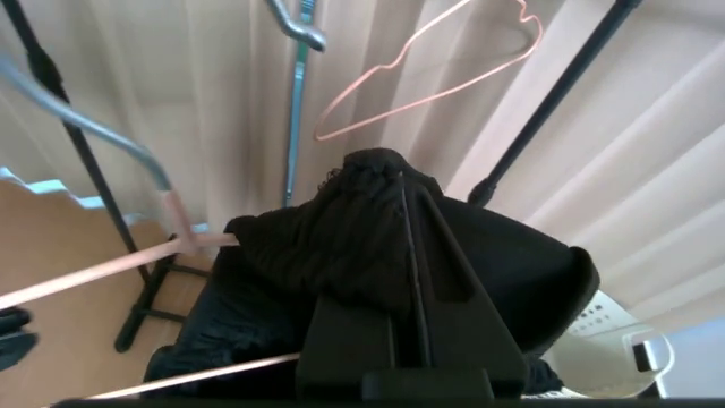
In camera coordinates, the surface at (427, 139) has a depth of 830 millimeters.
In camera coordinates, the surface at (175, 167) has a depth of 1034 millimeters.
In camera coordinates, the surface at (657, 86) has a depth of 635 millimeters.
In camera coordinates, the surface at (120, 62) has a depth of 773 millimeters.
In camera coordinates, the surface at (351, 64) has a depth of 689 millimeters.
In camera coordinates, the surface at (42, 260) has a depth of 1146 millimeters.
